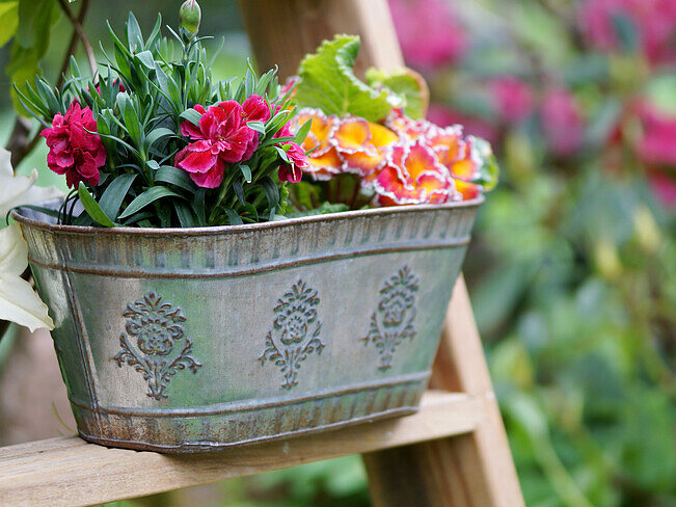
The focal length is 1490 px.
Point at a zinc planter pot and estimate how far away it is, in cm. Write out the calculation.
Position in the image: (246, 323)
Edges: (54, 340), (448, 302)
Span in the image = √((448 − 54)² + (340 − 302)²) = 396 px
True span ≈ 22.9 cm
Depth = focal length × true span / span in the image = 1490 × 22.9 / 396 = 86.2 cm
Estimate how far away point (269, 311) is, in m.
0.865
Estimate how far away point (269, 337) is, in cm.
86.8
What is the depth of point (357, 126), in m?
0.947
